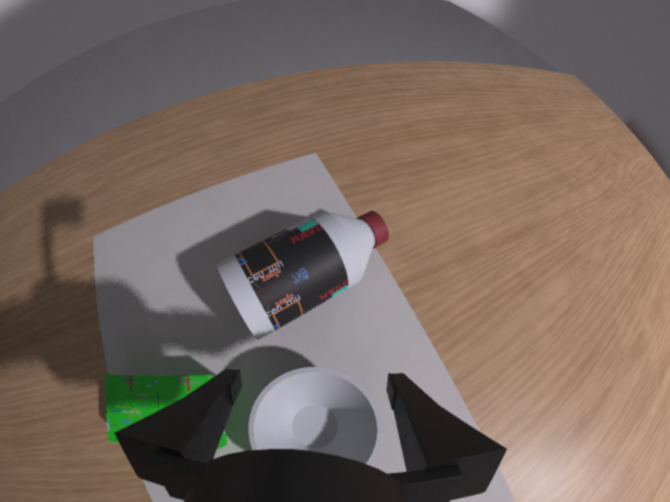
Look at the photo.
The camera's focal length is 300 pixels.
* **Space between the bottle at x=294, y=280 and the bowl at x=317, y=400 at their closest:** 0.03 metres
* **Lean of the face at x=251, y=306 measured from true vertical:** 54 degrees
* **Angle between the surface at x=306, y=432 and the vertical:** 90 degrees
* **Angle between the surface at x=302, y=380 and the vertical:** 37 degrees
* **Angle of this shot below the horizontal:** 61 degrees
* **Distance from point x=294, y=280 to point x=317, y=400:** 0.09 metres
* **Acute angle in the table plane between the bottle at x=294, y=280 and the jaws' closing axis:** 33 degrees
